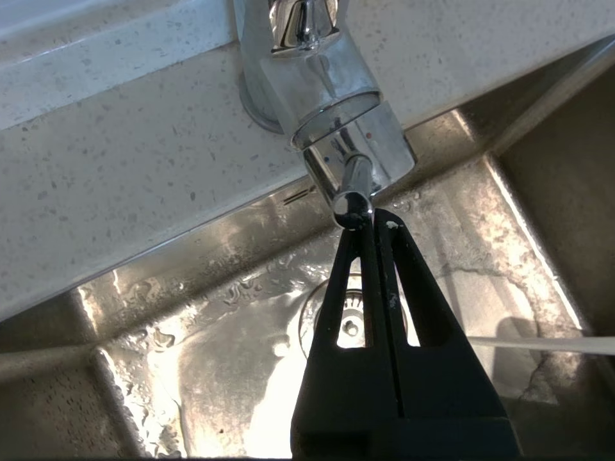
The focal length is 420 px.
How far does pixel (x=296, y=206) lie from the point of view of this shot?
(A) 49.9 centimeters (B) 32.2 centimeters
B

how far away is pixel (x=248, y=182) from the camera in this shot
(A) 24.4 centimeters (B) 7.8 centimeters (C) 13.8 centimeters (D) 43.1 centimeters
A

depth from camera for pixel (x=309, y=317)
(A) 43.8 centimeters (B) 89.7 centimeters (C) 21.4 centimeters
A

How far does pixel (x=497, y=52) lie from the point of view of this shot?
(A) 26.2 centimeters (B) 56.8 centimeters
A

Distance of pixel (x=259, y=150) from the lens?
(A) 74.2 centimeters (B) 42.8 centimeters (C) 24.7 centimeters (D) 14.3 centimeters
C

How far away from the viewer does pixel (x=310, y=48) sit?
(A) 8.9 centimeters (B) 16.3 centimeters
B

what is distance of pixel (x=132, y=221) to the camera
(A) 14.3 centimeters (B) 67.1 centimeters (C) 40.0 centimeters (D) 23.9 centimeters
D

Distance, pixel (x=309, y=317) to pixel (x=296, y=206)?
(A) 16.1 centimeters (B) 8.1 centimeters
A

